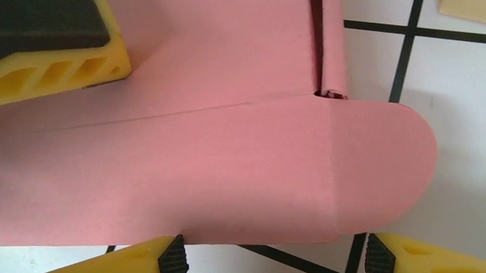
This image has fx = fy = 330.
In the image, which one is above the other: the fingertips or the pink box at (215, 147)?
The pink box at (215, 147).
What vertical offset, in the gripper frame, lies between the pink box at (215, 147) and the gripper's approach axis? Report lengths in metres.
Up: 0.022 m.
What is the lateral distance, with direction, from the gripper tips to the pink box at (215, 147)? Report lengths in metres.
Left: 0.018 m.
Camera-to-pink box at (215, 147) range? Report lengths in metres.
0.102 m.
